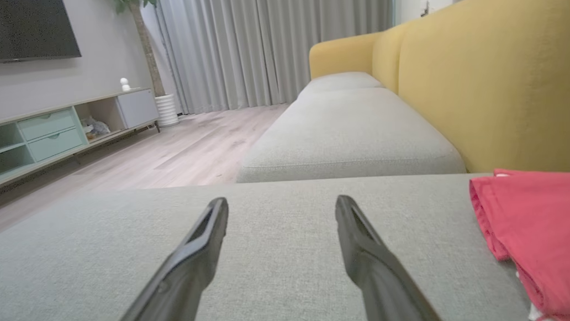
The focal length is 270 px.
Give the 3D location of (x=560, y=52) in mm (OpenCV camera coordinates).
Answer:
(446, -175, 442)

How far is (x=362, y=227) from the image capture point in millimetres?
92

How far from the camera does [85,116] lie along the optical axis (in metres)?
2.49

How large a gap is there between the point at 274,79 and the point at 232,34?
0.78 meters

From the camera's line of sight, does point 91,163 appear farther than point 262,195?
Yes

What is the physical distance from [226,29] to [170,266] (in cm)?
403.0

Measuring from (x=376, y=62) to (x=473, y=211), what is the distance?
6.971 ft

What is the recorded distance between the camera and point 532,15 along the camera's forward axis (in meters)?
0.47

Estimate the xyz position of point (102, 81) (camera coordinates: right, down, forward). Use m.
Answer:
(-1.856, -0.805, 2.752)

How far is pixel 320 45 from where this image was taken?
2910mm

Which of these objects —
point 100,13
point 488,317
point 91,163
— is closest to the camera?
point 488,317

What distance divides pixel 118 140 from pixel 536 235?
3440 millimetres

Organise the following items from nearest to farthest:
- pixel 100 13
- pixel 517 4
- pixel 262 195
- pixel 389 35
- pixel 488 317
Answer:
pixel 488 317
pixel 262 195
pixel 517 4
pixel 389 35
pixel 100 13

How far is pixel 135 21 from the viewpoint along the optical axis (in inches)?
121.19

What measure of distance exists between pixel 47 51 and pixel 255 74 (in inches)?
88.03

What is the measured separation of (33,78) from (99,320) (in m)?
2.74

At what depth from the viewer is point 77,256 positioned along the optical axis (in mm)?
326

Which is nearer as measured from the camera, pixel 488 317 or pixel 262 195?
pixel 488 317

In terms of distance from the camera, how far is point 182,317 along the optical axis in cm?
6.2

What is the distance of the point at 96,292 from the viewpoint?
0.26 meters

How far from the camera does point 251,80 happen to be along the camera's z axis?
12.501 feet

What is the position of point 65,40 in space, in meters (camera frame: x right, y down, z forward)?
(-1.903, -1.043, 2.330)
